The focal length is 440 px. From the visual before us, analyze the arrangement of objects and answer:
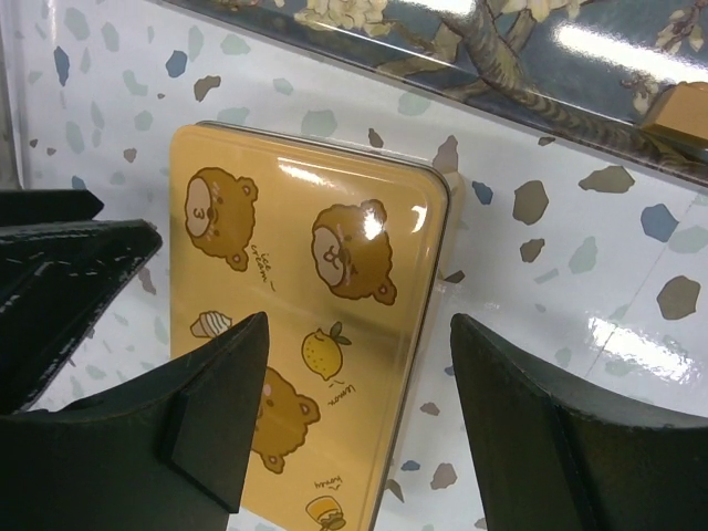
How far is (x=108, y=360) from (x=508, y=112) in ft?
1.028

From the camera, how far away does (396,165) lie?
0.508 feet

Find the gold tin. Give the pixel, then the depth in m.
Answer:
(332, 320), 0.173 m

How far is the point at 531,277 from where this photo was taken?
196 mm

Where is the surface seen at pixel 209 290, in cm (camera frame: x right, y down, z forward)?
(-6.7, 0.8, 19.0)

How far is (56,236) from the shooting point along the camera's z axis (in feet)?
0.462

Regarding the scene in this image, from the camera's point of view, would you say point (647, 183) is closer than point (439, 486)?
Yes

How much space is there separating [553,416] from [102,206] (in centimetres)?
24.3

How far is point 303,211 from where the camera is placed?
164 millimetres

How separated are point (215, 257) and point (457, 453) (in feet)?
0.529

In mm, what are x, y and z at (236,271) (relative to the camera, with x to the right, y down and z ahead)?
(-53, 0, 182)

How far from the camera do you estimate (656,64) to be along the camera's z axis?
156mm

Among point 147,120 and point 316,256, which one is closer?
point 316,256

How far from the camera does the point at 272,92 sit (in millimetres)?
218

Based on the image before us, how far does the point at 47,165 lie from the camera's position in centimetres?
29.0

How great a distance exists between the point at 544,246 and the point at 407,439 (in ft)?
0.424

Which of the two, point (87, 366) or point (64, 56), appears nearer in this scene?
point (64, 56)

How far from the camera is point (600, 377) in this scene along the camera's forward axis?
7.73 inches
